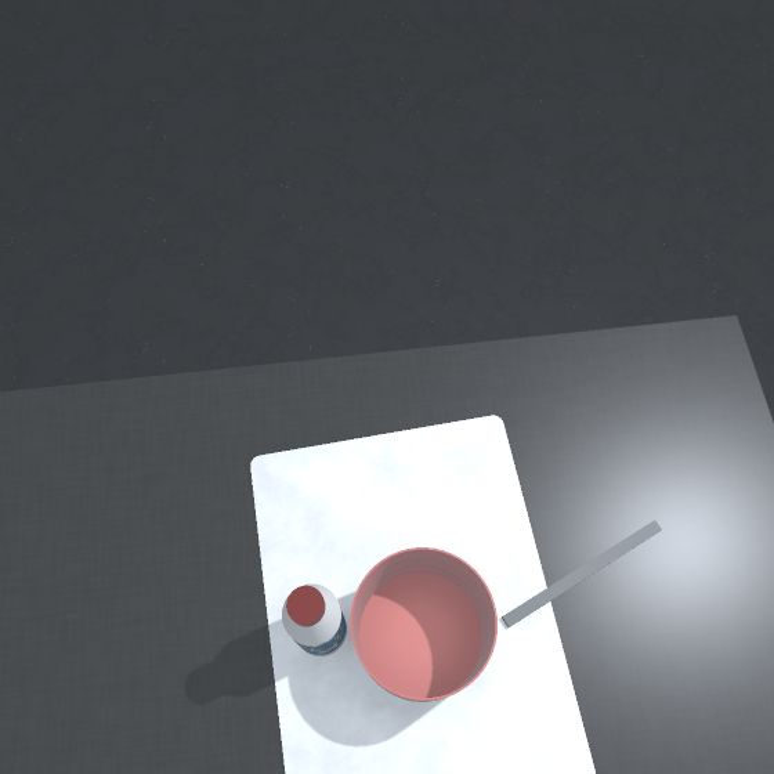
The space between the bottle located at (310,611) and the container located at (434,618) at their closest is 0.8 cm.
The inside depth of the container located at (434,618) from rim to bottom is 8.9 cm.
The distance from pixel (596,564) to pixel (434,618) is 16.9 cm.
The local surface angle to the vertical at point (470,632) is 90 degrees.
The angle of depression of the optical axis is 65 degrees.
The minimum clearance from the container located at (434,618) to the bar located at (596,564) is 2.0 cm.
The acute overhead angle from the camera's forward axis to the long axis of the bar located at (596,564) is 60 degrees.
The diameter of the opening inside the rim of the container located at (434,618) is 12.2 cm.
